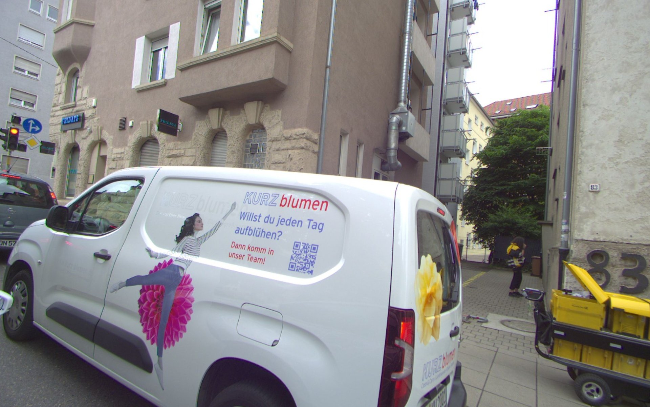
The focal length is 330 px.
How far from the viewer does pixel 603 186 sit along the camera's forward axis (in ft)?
15.6

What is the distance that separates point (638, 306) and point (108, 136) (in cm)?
1512

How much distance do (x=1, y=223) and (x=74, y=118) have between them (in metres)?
10.4

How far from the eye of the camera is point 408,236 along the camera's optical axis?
1.48 metres

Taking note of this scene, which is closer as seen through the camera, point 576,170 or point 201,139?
point 576,170

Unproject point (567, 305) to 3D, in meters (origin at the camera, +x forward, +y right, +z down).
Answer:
(3.83, 2.76, 1.02)

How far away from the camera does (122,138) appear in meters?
12.1

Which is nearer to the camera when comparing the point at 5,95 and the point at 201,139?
the point at 201,139

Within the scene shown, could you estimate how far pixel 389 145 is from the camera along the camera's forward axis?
10.9 metres

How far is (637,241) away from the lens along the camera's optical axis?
4505mm

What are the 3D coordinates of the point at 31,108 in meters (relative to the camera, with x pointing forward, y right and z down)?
(31.46, -27.76, -9.47)

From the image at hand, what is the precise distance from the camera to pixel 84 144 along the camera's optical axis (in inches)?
536

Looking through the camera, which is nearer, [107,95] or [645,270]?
[645,270]

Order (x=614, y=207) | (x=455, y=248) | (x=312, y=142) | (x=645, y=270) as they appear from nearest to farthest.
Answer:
(x=455, y=248)
(x=645, y=270)
(x=614, y=207)
(x=312, y=142)

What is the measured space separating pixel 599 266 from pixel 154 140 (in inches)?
482

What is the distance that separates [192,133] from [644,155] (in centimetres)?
996

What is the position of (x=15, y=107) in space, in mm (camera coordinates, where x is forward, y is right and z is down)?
(28124, -26181, -8542)

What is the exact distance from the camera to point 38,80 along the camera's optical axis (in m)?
29.3

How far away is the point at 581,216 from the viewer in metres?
4.84

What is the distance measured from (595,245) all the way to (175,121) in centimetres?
1036

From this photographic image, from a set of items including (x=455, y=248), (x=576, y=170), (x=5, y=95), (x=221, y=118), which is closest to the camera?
(x=455, y=248)

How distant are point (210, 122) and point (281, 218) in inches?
343

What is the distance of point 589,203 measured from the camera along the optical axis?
4820 mm
